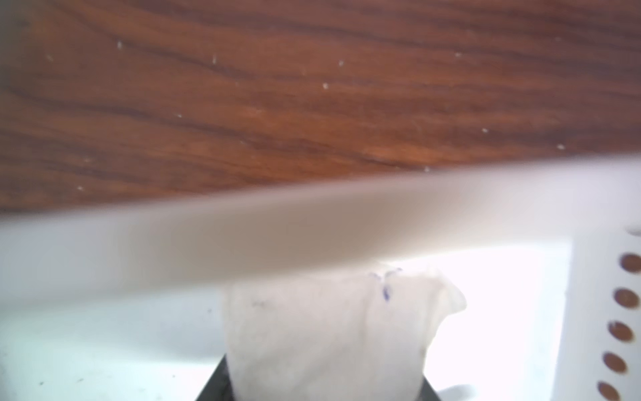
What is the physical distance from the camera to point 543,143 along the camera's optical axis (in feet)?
0.321

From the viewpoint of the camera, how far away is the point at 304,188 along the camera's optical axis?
9.4cm

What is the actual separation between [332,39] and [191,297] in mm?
113

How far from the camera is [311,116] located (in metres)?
0.088

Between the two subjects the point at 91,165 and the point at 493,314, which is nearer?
the point at 91,165

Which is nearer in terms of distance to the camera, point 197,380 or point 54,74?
point 54,74

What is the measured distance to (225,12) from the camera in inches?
3.12

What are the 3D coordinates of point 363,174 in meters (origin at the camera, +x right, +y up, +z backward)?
(0.018, 0.017, -0.095)

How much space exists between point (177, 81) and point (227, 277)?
0.073m

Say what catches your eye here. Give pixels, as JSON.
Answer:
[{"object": "soft white ice pack", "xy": [326, 329]}]

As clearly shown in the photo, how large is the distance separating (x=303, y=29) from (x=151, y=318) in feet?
0.411

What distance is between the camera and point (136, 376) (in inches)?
3.96

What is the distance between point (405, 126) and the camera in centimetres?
9.2

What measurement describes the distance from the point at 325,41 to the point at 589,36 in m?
0.108

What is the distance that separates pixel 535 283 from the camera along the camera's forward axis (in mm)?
104

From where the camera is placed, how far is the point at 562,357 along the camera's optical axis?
0.366 feet

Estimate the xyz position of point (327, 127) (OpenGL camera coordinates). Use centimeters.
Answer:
(0.2, 3.4, -8.9)
